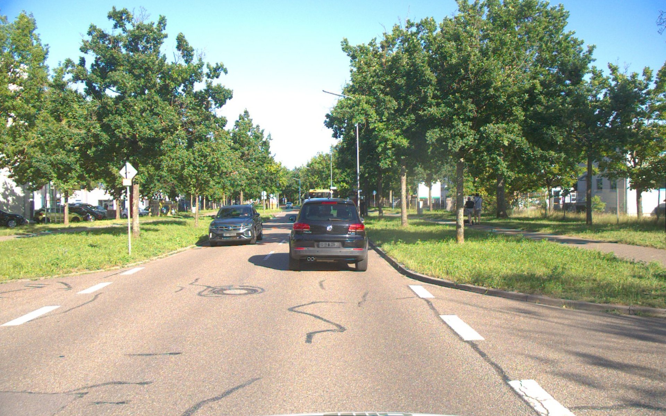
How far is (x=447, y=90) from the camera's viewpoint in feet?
55.9

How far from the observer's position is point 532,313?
26.8 feet

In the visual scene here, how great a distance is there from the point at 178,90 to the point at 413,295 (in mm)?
17981

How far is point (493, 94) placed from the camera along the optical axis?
1561cm

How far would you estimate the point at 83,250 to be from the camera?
1946 centimetres

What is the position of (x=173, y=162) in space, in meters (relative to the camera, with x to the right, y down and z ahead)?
(-9.95, -2.43, 33.82)

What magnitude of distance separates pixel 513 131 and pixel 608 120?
12.3 m

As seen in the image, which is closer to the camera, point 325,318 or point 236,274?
point 325,318

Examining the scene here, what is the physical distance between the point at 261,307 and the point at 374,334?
2.34 m

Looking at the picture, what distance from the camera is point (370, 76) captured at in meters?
16.3

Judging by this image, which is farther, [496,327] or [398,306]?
[398,306]

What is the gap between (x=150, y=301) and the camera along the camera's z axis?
9222mm

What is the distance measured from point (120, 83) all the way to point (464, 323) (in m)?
18.3

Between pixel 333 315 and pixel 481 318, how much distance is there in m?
2.06

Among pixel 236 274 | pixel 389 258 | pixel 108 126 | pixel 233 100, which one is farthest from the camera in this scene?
pixel 233 100

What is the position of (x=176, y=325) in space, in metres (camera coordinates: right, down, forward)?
(-2.08, 1.48, 7.20)

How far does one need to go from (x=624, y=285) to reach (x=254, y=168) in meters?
51.1

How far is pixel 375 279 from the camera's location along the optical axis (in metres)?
11.6

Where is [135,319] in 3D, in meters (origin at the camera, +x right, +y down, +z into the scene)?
(-2.83, 1.52, 7.79)

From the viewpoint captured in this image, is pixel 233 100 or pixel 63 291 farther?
pixel 233 100

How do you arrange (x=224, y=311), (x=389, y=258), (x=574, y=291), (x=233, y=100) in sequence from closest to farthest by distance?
(x=224, y=311) → (x=574, y=291) → (x=389, y=258) → (x=233, y=100)

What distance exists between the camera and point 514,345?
624 cm

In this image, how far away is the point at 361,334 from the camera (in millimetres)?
6805
